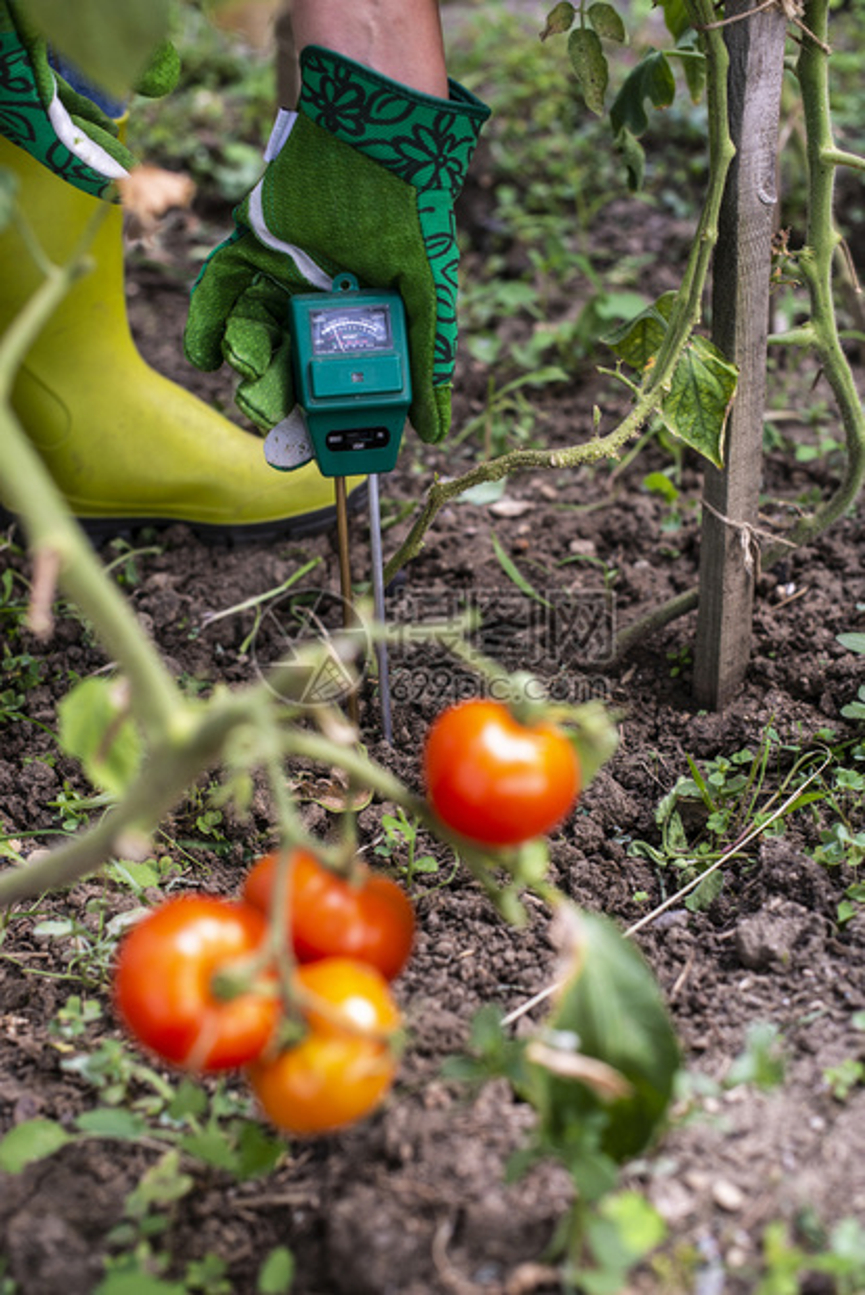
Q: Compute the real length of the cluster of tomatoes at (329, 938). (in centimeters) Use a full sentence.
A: End to end, the cluster of tomatoes at (329, 938) spans about 17.8 centimeters.
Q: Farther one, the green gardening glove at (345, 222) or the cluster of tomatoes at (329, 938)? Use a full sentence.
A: Between the green gardening glove at (345, 222) and the cluster of tomatoes at (329, 938), the more distant from the lens is the green gardening glove.
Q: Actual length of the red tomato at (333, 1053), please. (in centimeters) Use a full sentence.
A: The overall length of the red tomato at (333, 1053) works out to 6.4 centimeters.
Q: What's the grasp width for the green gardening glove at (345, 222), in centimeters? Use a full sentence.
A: A gripper closing on the green gardening glove at (345, 222) needs an opening of about 10.7 centimeters.
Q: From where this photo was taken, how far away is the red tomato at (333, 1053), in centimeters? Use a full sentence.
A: The red tomato at (333, 1053) has a depth from the camera of 64.7 centimeters.
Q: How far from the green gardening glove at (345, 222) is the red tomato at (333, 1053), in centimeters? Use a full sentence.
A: The distance separating the red tomato at (333, 1053) and the green gardening glove at (345, 222) is roughly 42.4 centimeters.
